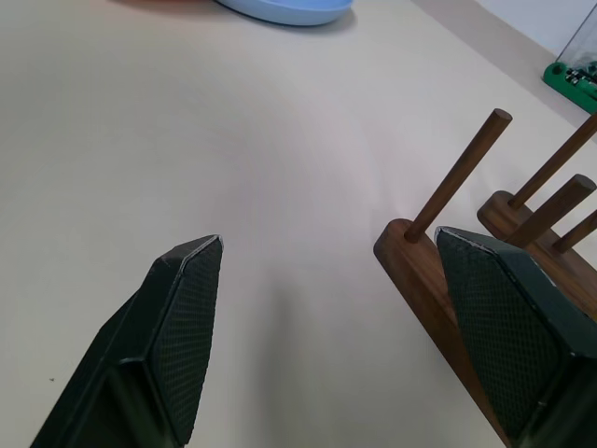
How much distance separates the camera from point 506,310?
0.227ft

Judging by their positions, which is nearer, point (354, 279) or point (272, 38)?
point (354, 279)

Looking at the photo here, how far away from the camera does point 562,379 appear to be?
0.06m

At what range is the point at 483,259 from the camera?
0.254 feet

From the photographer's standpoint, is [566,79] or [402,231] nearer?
[402,231]

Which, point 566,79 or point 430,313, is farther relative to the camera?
point 566,79

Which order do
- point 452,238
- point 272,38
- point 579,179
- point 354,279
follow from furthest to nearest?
point 272,38
point 354,279
point 579,179
point 452,238

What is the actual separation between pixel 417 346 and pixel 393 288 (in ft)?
0.10

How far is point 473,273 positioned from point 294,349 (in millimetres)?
88

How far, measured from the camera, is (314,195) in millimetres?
213

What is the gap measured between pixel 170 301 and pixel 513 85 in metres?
0.48

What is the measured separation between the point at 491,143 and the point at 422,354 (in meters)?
0.10

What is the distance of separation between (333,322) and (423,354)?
0.145ft

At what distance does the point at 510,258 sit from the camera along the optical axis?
0.07 m

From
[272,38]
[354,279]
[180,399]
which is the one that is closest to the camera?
[180,399]

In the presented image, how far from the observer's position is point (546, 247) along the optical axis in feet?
0.73

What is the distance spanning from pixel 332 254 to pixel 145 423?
0.14 m

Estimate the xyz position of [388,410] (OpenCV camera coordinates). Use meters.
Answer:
(0.037, 0.073, 0.142)

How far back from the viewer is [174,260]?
0.08m

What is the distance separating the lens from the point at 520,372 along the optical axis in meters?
0.07

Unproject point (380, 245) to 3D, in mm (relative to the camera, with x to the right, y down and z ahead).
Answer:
(46, 12, 197)

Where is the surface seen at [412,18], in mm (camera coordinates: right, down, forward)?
(155, -267, 476)

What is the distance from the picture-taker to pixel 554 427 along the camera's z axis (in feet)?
0.20
